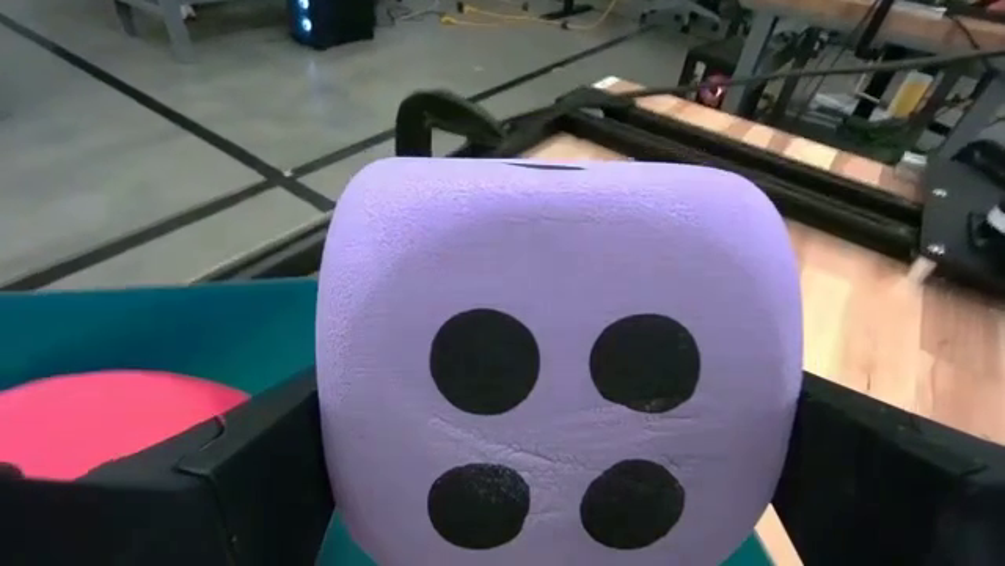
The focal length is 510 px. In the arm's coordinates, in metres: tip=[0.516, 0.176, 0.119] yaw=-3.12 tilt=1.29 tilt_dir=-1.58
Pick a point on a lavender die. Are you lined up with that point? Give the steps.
Lavender die: pixel (559, 346)
Where the gripper would land if lowered straight down: (552, 377)
Offset right in the picture ≈ -0.005 m
Offset up in the picture ≈ -0.022 m, ignoring height (the point only appears above the landing spot because of the viewpoint)
Picture right, in the arm's axes = (cos(yaw), sin(yaw)) = (cos(-3.12), sin(-3.12)) = (-1.000, -0.022)
Picture up, in the arm's axes = (-sin(yaw), cos(yaw)) = (0.022, -1.000)
Move = offset right × picture right + offset up × picture up = -0.005 × (-1.000, -0.022) + (-0.022) × (0.022, -1.000) = (0.005, 0.022) m
New position = tip + move = (0.516, 0.176) + (0.005, 0.022) = (0.521, 0.198) m
Length of the move = √(0.005² + 0.022²) = 0.023 m
Lined up (within 0.02 m)? 0.023 ≥ 0.02, so no
